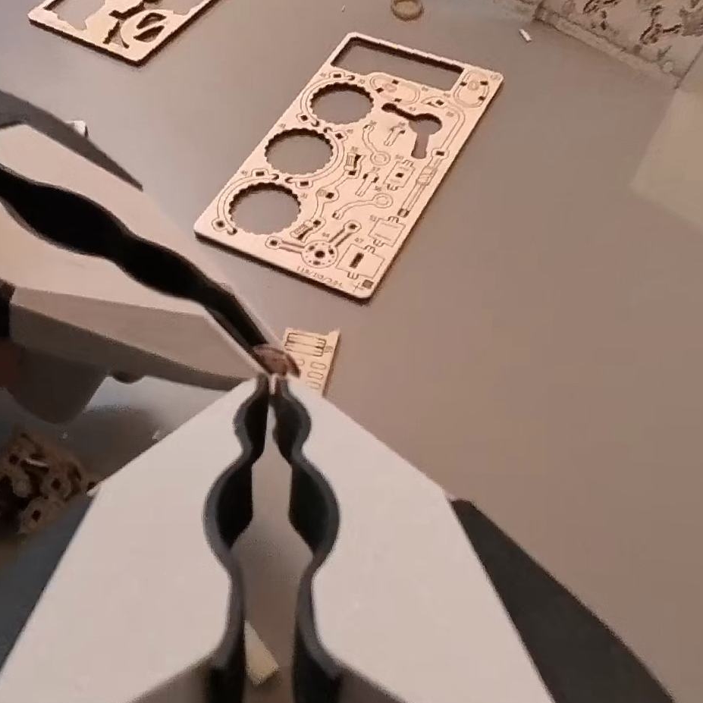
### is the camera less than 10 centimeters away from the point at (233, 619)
Yes

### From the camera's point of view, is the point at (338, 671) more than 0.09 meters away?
No

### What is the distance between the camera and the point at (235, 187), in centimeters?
30.3

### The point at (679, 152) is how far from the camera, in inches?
12.9

